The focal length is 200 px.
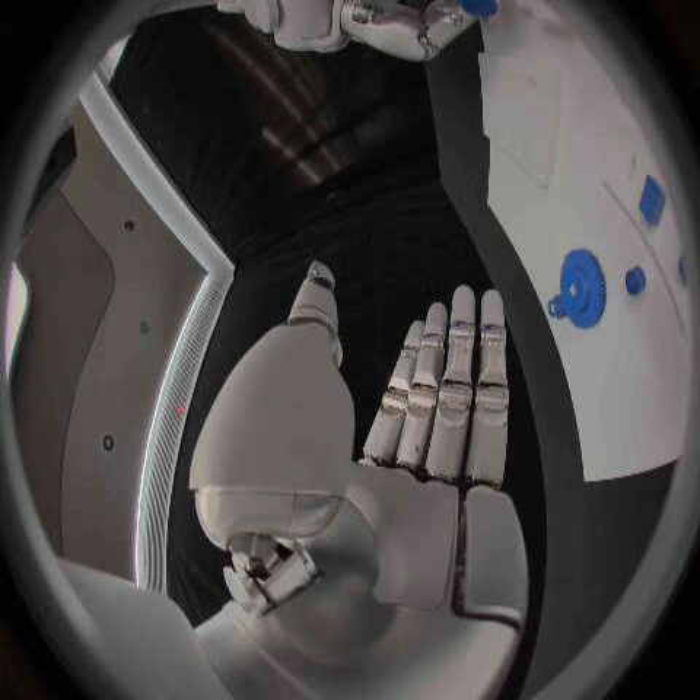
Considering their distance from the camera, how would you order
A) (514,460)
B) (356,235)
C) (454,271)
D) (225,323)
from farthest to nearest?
(225,323) > (356,235) > (454,271) > (514,460)

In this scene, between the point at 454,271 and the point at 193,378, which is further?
the point at 193,378

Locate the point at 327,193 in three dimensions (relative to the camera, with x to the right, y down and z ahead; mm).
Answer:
(-163, -829, 1145)

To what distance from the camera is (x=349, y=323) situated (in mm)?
878

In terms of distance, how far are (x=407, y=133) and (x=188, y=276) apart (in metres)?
1.80

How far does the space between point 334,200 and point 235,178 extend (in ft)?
2.46

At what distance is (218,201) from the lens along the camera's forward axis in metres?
1.20

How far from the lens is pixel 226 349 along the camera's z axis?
50.33 inches

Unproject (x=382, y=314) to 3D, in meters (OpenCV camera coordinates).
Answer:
(0.128, -0.122, 0.821)

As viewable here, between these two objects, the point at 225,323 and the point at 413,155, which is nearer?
the point at 413,155

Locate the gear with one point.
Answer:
[581,279]

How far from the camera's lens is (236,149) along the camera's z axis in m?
0.93

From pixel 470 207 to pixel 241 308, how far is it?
149.0 cm

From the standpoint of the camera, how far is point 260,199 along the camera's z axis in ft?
3.92

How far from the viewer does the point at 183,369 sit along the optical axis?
4.149 ft

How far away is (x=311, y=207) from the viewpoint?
122.7cm

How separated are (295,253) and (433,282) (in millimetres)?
928

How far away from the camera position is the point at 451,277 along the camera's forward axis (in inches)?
29.06
